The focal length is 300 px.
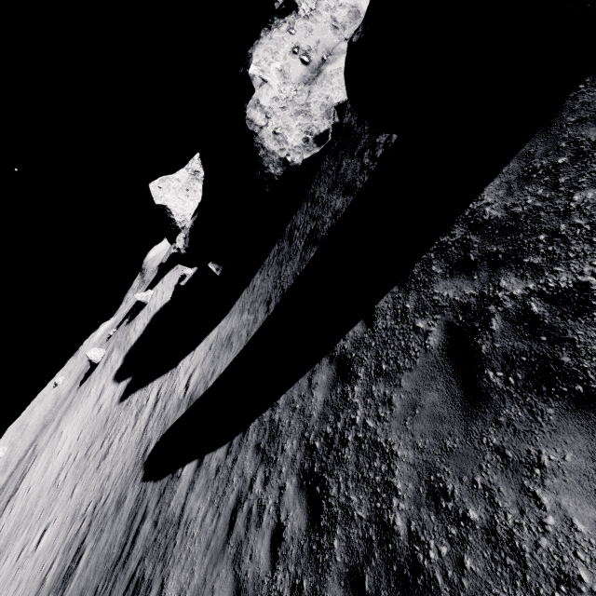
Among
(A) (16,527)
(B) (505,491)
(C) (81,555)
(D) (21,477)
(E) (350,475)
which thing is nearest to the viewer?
(B) (505,491)

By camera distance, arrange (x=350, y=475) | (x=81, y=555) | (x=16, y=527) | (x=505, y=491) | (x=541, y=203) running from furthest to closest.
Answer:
1. (x=16, y=527)
2. (x=81, y=555)
3. (x=350, y=475)
4. (x=541, y=203)
5. (x=505, y=491)

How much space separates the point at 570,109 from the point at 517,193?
1.23 metres

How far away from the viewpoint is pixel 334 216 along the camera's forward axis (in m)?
10.7

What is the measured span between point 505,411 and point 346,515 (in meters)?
2.41

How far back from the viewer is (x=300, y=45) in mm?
14406

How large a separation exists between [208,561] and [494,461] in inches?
251

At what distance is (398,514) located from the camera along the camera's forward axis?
3.21m

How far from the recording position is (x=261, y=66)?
14.0m

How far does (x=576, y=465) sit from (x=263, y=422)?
20.9ft

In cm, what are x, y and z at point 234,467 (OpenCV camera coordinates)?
(-161, 429, 753)

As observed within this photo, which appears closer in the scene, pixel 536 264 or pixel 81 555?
pixel 536 264

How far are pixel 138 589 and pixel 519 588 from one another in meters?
10.3

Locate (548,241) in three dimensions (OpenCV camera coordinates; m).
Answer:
(2.79, -0.63, 3.33)

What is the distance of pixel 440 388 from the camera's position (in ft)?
11.6

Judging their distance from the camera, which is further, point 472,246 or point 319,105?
point 319,105

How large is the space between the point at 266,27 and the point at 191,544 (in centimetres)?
2077

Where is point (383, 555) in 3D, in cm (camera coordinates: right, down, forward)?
(89, 270, 312)

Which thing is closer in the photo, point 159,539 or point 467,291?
point 467,291

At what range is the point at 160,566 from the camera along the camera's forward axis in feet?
25.6

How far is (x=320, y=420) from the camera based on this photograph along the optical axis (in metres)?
5.44

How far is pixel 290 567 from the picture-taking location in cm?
424

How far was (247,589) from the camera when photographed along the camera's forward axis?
15.4ft
